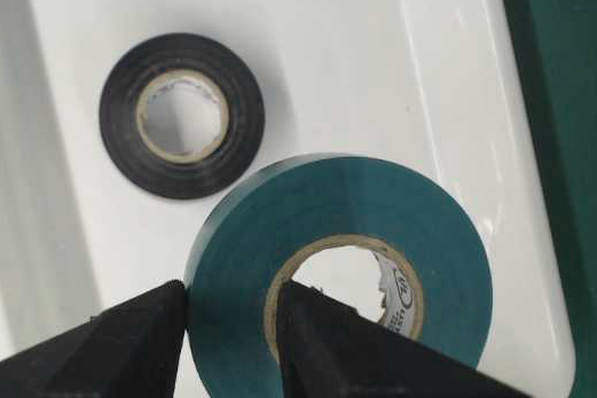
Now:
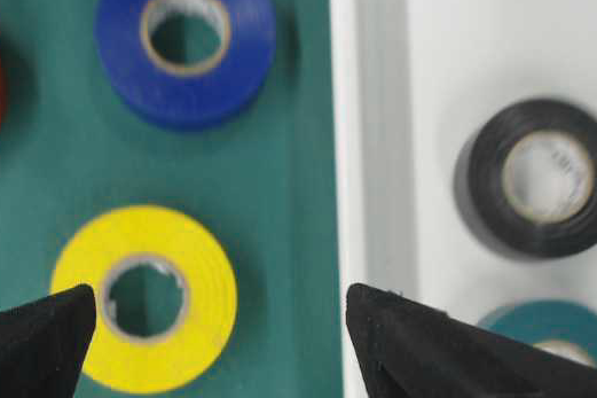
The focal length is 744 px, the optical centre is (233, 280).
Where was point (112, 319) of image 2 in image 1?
out of view
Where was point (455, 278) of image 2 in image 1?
[124, 232]
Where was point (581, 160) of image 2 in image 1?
[215, 93]
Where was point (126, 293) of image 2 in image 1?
out of view
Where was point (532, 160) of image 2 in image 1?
[177, 98]
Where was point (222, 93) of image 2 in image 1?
out of view
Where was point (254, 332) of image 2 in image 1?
out of view
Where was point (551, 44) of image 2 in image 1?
out of view
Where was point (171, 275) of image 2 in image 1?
out of view
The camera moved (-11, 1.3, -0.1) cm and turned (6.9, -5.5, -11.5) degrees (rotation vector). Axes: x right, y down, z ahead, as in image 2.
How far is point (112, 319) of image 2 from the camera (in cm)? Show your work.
Same point in image 1: out of view, so can't triangulate
Depth by eye: about 30.0 cm
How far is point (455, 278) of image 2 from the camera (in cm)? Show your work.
Same point in image 1: (124, 232)
Lens distortion: small
Corrected for the turn = (124, 232) rotated by (-6.9, 5.5, 11.5) degrees = (199, 308)
Shift in x = 199 - 455 = -256 px
Pixels from centre = 199 - 233 = -34 px
Depth = (focal length * move right - pixels from centre * move ahead) / shift = (744 * (-11) - (-34) * (-0.1)) / (-256) = (-8184 - 3.4) / (-256) = -8187.4 / (-256) = 32.0 cm
